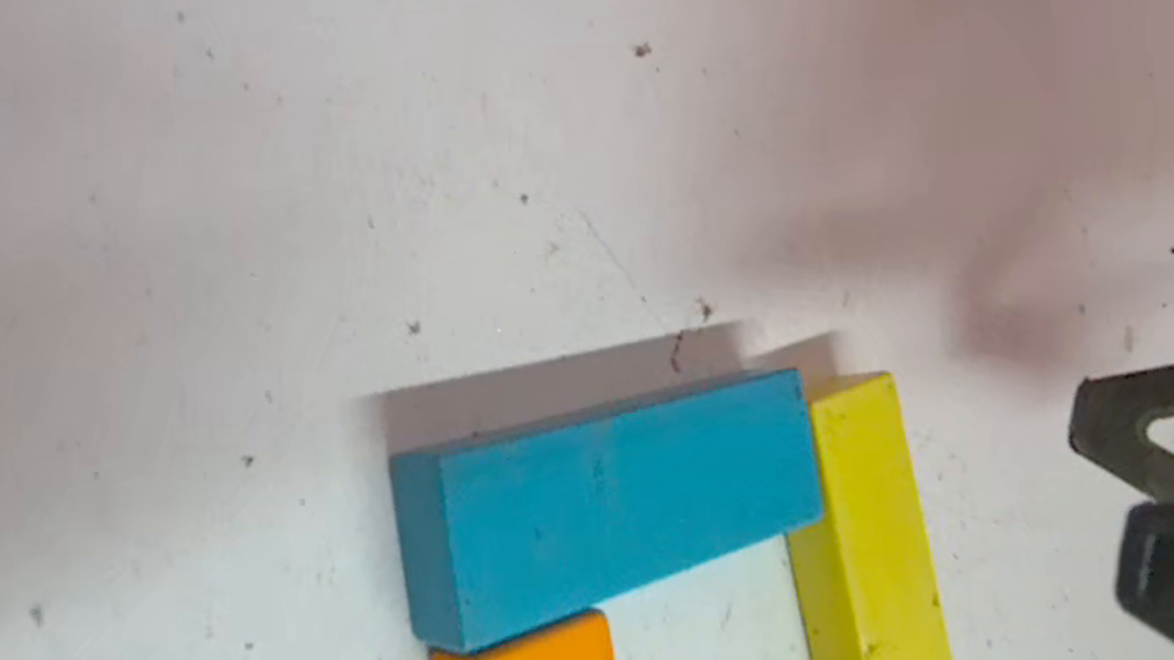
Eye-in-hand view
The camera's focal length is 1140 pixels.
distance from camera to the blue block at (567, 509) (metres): 0.186
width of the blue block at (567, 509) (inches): 1.1
